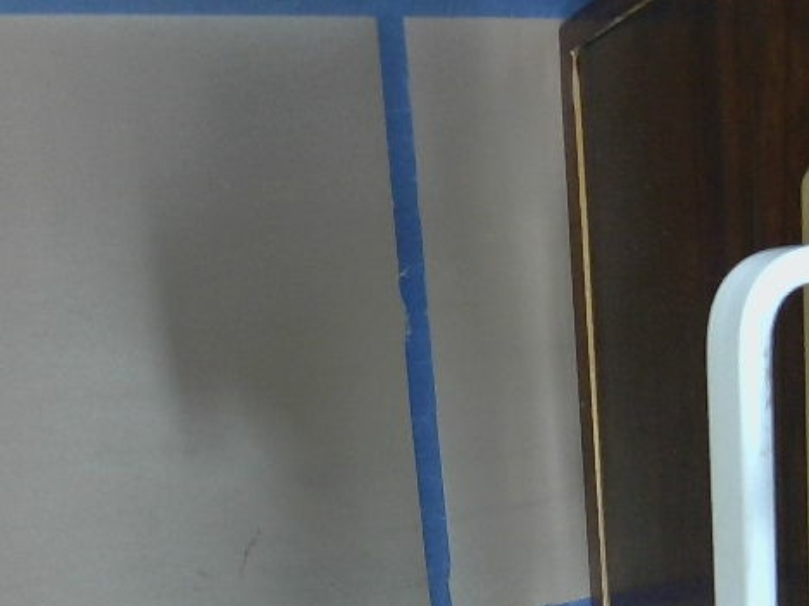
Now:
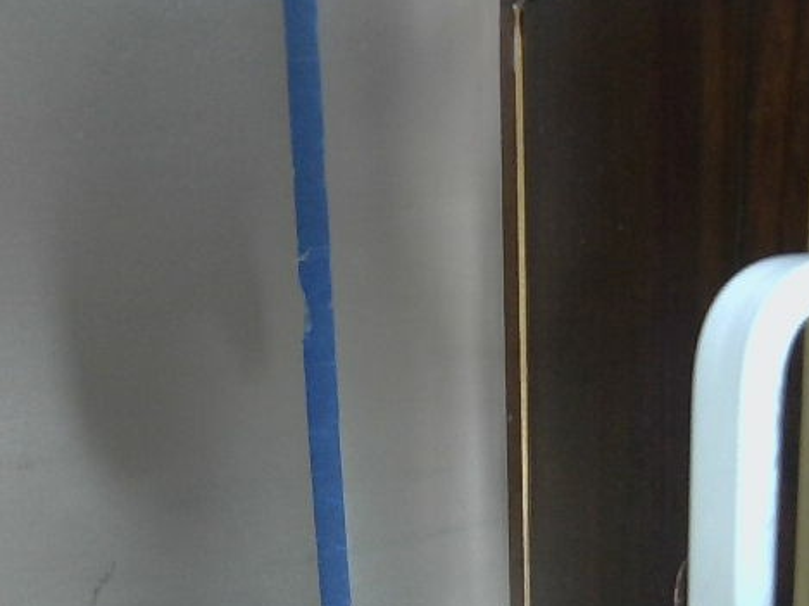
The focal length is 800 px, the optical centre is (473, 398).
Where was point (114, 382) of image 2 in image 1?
[256, 382]
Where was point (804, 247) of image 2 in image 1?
[799, 242]
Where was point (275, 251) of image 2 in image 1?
[379, 269]
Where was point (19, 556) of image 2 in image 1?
[187, 524]
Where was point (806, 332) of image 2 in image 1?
[803, 306]
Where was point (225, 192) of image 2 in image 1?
[338, 224]
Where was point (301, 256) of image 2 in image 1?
[401, 272]
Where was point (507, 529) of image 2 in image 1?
[584, 501]
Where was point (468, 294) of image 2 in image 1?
[541, 298]
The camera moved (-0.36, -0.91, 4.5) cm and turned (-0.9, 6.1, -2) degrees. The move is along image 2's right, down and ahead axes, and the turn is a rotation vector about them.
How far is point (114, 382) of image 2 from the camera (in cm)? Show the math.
In image 1: (256, 382)
Lens distortion: small
Corrected for the turn = (256, 382) rotated by (0.9, -6.1, 2) degrees = (162, 359)
Disparity in x = 162 - 114 = 48 px
Pixels from centre = 162 - 473 = -311 px
Depth = (focal length × move right - pixels from centre × move ahead) / disparity = (800 × (-0.36) - (-311) × 4.5) / 48 = (-288 - (-1399.5)) / 48 = 1111.5 / 48 = 23.2 cm
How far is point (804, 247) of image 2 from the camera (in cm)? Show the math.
In image 1: (799, 242)
Lens distortion: small
Corrected for the turn = (799, 242) rotated by (0.9, -6.1, 2) degrees = (709, 245)
Disparity in x = 709 - 804 = -95 px
Pixels from centre = 709 - 473 = 236 px
Depth = (focal length × move right - pixels from centre × move ahead) / disparity = (800 × (-0.36) - 236 × 4.5) / (-95) = (-288 - 1062) / (-95) = -1350 / (-95) = 14.2 cm
